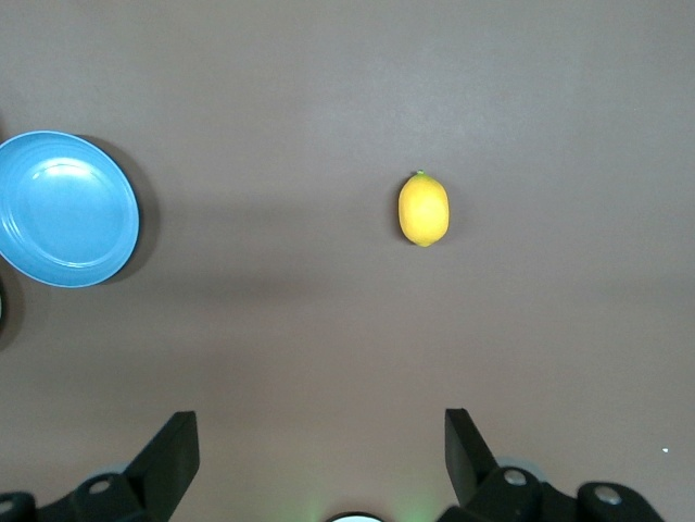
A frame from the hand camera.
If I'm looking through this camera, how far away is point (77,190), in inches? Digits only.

21

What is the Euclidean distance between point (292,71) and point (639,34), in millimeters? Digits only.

417

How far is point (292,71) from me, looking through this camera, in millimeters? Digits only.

506

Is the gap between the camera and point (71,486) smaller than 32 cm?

Nope

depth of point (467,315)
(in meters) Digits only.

0.59

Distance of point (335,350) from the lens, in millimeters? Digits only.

597

